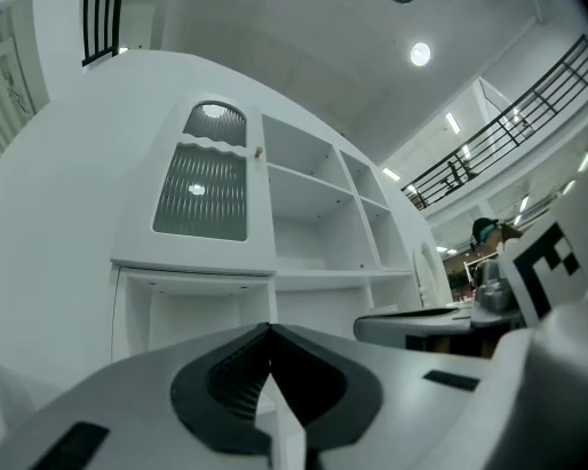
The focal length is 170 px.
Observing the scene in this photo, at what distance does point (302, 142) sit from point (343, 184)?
277 mm

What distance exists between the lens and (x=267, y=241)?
34.8 cm

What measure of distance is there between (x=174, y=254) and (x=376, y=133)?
5.999m

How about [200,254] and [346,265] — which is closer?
[200,254]

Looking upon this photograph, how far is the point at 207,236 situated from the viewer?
287 mm

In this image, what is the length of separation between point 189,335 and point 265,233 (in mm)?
360

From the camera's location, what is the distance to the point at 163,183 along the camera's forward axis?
0.273 meters

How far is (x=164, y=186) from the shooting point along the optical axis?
10.80 inches

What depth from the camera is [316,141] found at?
76.5 cm

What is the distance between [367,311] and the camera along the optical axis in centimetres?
79.9

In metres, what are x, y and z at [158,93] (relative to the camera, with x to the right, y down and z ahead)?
(-0.843, -0.953, 0.728)

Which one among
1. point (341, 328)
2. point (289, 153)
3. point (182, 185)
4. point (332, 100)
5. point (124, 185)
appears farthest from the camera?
point (332, 100)

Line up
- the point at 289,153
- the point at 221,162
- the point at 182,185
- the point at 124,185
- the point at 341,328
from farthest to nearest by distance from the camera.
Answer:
the point at 289,153, the point at 341,328, the point at 124,185, the point at 221,162, the point at 182,185

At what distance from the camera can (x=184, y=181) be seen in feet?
1.008

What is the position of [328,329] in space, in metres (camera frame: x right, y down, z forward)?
(0.147, 0.375, 0.639)

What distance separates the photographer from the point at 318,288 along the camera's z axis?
63.7cm

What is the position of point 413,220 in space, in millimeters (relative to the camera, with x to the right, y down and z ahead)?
(1350, -169, 1797)

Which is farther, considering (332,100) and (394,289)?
(332,100)

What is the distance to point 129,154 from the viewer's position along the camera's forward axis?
497 mm

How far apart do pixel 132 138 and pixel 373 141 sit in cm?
583.5

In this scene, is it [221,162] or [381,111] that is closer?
[221,162]

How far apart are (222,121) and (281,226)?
451mm

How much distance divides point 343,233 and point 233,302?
0.487 meters
